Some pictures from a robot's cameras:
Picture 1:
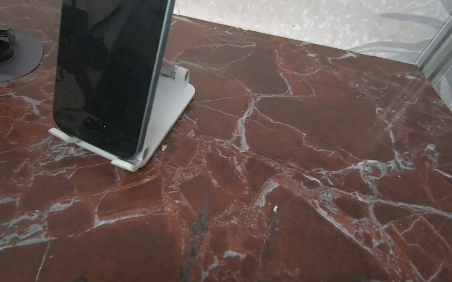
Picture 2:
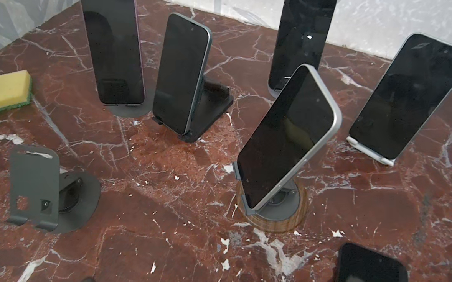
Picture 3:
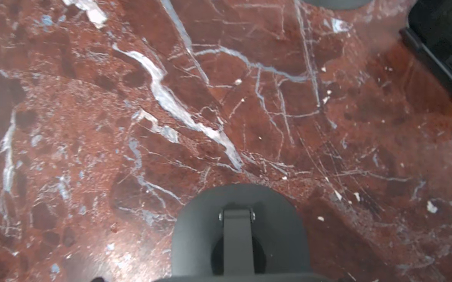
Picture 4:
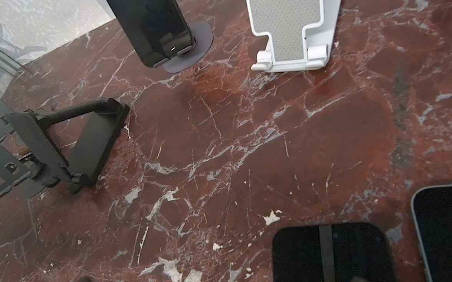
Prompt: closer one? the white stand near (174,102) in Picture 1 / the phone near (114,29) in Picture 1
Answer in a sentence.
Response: Of the white stand near (174,102) in Picture 1 and the phone near (114,29) in Picture 1, the lower depth value goes to the phone.

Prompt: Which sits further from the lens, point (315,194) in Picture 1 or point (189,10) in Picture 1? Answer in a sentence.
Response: Of the pair point (189,10) in Picture 1 and point (315,194) in Picture 1, the one farther out is point (189,10) in Picture 1.

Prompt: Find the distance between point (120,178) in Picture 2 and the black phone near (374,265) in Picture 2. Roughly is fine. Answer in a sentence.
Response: As the crow flies, point (120,178) in Picture 2 to the black phone near (374,265) in Picture 2 is 33 cm.

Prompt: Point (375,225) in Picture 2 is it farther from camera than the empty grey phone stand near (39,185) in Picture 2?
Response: Yes

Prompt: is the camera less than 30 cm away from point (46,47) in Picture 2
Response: No

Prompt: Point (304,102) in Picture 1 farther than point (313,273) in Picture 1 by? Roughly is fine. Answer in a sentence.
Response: Relative to point (313,273) in Picture 1, point (304,102) in Picture 1 is further back by 12 cm.

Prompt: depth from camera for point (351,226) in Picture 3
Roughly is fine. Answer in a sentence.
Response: The camera sees point (351,226) in Picture 3 at a depth of 16 cm.

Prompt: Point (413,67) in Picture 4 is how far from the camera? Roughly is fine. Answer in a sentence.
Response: Along the camera's viewing axis, point (413,67) in Picture 4 is 21 cm out.

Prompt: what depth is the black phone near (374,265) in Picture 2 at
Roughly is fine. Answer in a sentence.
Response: The depth of the black phone near (374,265) in Picture 2 is 29 cm.

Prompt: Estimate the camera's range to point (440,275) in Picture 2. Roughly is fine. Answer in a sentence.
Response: The estimated depth of point (440,275) in Picture 2 from the camera is 30 cm.

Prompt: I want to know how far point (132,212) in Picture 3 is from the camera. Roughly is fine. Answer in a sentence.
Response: The distance between the camera and point (132,212) in Picture 3 comes out to 17 cm.

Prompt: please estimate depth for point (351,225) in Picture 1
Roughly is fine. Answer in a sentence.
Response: The z-distance from the camera to point (351,225) in Picture 1 is 21 cm.

